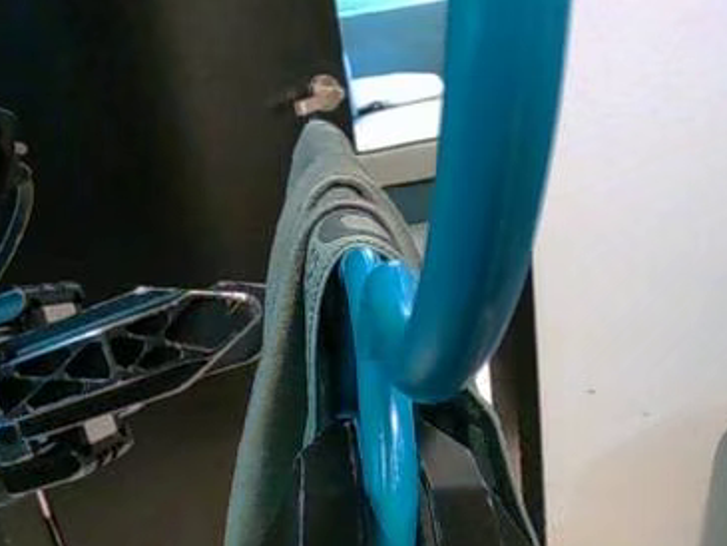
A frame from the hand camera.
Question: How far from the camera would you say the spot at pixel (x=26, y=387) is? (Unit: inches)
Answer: 9.4 in

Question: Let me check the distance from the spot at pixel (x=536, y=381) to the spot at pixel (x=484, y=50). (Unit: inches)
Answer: 41.2 in

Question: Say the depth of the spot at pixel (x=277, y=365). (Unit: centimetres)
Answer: 12.3 cm

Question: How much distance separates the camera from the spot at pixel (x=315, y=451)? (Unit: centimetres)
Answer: 8.3 cm

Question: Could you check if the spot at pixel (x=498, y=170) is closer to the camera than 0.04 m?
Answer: no

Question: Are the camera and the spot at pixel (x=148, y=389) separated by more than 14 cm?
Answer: yes

